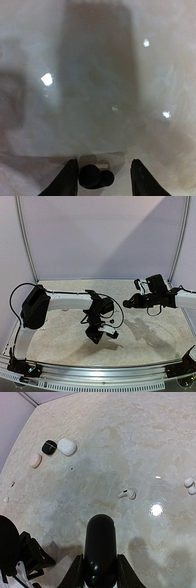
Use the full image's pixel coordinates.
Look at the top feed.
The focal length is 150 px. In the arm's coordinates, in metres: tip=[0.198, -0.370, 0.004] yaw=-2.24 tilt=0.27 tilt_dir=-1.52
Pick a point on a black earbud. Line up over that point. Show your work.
Black earbud: at (90, 177)
Spot straight below the gripper: (102, 160)
Offset right in the image ≈ -0.010 m
Offset up in the image ≈ -0.008 m
Image right, in the arm's axes = (cos(yaw), sin(yaw)) = (cos(-2.24), sin(-2.24)) = (-0.620, -0.784)
Image up, in the arm's axes = (-sin(yaw), cos(yaw)) = (0.784, -0.620)
Move = offset right × image right + offset up × image up = -0.010 × (-0.620, -0.784) + (-0.008) × (0.784, -0.620) = (0.000, 0.013) m
New position = tip + move = (0.198, -0.370) + (0.000, 0.013) = (0.198, -0.357) m
Length of the move = √(0.000² + 0.013²) = 0.013 m
Lined up before the move (within 0.02 m)? 0.013 < 0.02, so yes
